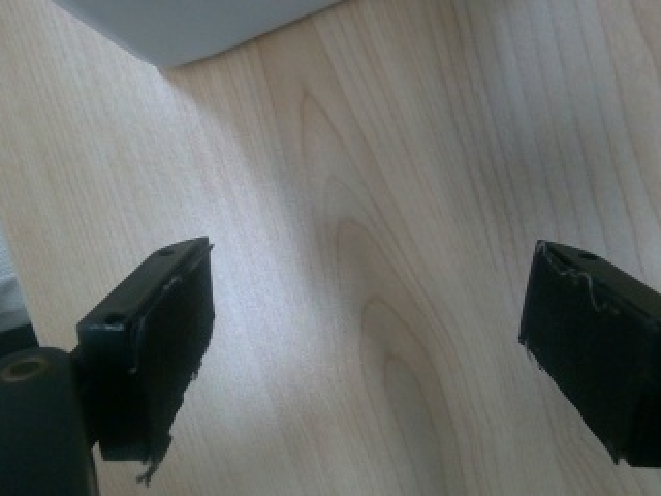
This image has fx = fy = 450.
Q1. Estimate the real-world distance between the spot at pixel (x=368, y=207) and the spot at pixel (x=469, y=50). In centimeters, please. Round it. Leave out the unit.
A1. 6

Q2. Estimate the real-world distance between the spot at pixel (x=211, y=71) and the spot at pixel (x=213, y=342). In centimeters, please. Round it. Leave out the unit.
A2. 10

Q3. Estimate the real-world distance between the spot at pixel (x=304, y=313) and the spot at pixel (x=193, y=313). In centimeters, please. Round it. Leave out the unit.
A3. 8

